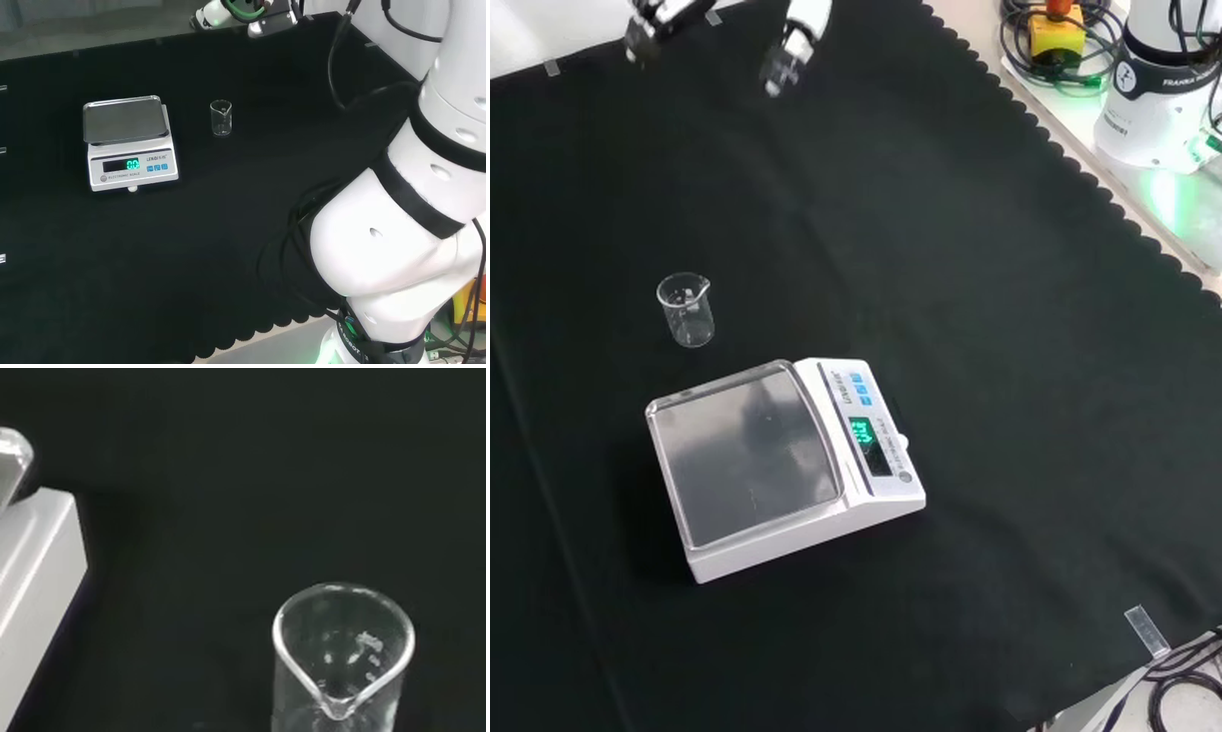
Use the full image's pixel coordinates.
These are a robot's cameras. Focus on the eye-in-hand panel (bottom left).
Input: Estimate how far from the lens the spot at pixel (238, 717) is. Answer in centimeters. Just the number.
Output: 44.7
Input: The spot at pixel (22, 384) vs the spot at pixel (208, 710): how much deeper into the scene is the first? Answer in centimeters. Just the number.
Output: 14.6
Input: Please tell me the depth of the spot at pixel (86, 612) as seen from the camera. Answer in centimeters. Just the number.
Output: 48.5
Input: does the spot at pixel (109, 700) exceed 20 cm in distance from the camera
True or false?
Output: true
Input: How far is the spot at pixel (72, 564) from me, looking through this camera? Answer in centimeters. Just the number.
Output: 48.0
Input: What's the distance to the spot at pixel (319, 557) from the camera position? Answer in centimeters. Just the number.
Output: 51.1
